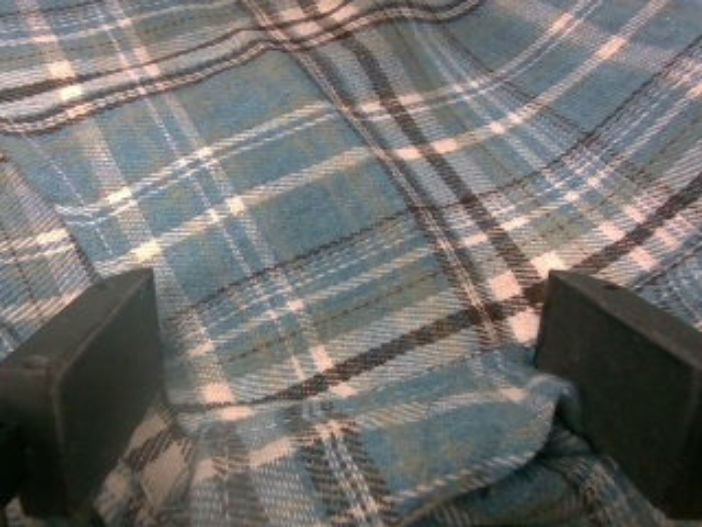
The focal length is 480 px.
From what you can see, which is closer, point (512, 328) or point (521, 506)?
point (521, 506)

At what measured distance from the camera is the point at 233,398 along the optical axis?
0.318ft

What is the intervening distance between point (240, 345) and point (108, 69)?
0.092 meters

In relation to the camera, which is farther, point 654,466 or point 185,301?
point 185,301

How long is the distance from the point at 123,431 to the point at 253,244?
0.167ft

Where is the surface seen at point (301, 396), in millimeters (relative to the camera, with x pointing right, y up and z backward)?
(-10, -28, -99)

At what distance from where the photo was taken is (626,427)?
72 millimetres

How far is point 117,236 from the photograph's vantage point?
109 millimetres

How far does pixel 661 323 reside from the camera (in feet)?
0.237

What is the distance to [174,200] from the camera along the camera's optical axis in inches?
4.41

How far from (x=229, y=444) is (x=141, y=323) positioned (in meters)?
0.025

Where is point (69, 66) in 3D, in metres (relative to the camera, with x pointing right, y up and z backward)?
(-0.082, 0.057, -0.131)

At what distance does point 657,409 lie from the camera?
0.068m

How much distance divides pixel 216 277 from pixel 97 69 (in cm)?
7.8

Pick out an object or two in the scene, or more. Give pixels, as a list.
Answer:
- fabric [389,407]

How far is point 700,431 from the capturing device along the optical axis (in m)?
0.063

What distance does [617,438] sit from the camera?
74mm
